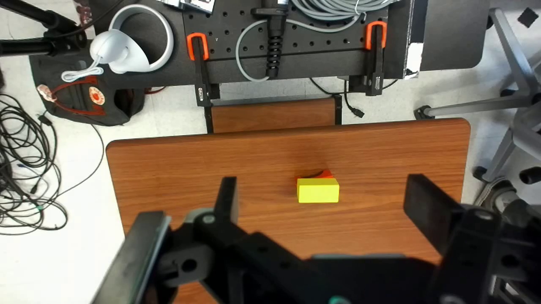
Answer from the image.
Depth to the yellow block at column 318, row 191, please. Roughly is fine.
approx. 47 cm

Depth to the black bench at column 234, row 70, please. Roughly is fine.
approx. 50 cm

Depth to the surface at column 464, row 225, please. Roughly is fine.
approx. 11 cm

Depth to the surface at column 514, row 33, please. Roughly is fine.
approx. 111 cm

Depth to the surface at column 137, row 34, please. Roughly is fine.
approx. 48 cm

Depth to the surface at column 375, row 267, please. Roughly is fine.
approx. 9 cm

